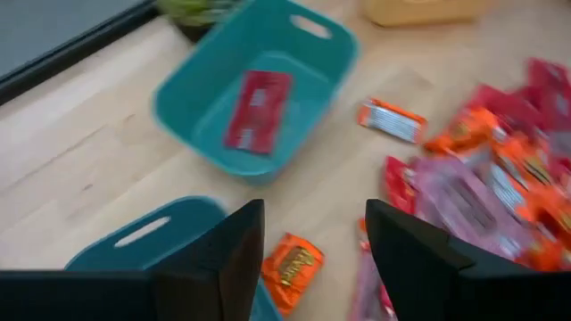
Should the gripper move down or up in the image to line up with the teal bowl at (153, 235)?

down

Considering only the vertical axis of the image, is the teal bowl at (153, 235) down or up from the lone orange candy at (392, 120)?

down

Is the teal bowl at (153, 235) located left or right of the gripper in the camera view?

left

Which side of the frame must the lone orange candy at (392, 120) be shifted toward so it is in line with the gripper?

left

